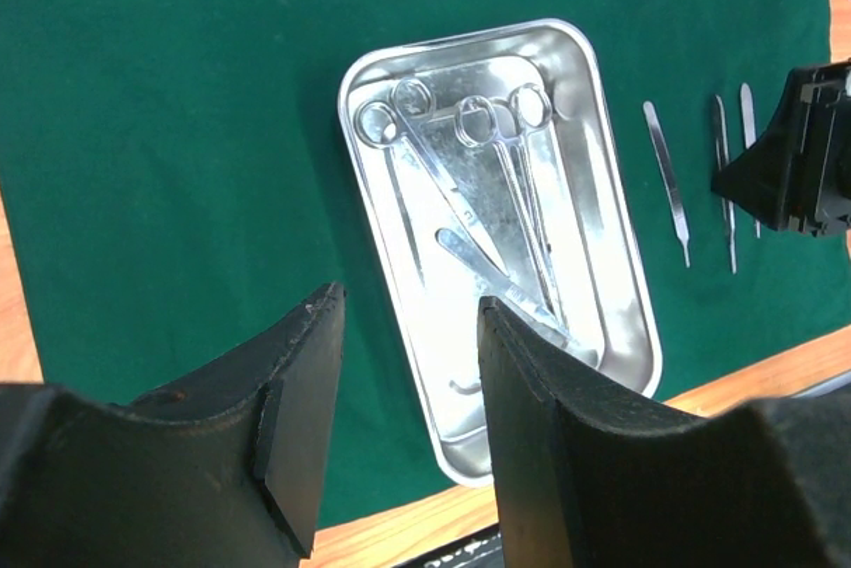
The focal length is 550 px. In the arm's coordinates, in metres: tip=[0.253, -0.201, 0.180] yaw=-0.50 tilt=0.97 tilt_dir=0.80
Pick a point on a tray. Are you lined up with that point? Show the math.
Tray: at (362, 176)
Spot straight below the gripper: (304, 281)
Gap right in the image ≈ 0.021 m
Gap up in the image ≈ 0.055 m
Image right, in the arm's axes = (cos(yaw), sin(yaw)) = (cos(-0.50), sin(-0.50)) = (0.878, -0.479)
Image up, in the arm's axes = (-sin(yaw), cos(yaw)) = (0.479, 0.878)
Move = gap right · image right + gap up · image up = 0.021 · (0.878, -0.479) + 0.055 · (0.479, 0.878) = (0.045, 0.038) m
New position = tip + move = (0.253, -0.201) + (0.045, 0.038) = (0.298, -0.163) m
Length of the move = √(0.045² + 0.038²) = 0.059 m
Lined up (within 0.02 m)? 0.059 ≥ 0.02, so no
